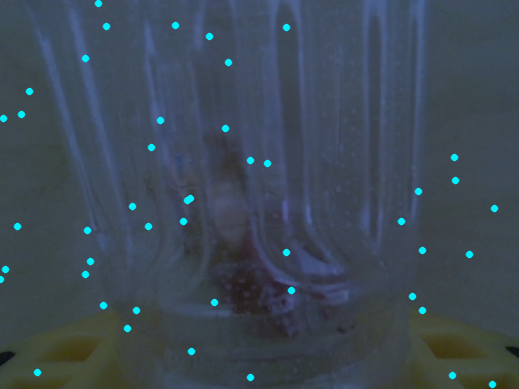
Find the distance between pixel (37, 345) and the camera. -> ~0.064m
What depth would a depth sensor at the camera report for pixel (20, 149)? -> ~0.167m
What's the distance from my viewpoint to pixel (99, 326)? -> ~0.072m
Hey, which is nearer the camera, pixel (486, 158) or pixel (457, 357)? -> pixel (457, 357)
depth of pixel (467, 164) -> ~0.190m
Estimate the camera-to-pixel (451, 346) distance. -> ~0.068m
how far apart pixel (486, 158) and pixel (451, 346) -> ~0.162m
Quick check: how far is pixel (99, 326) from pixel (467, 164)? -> ~0.207m
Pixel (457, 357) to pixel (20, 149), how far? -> ~0.204m
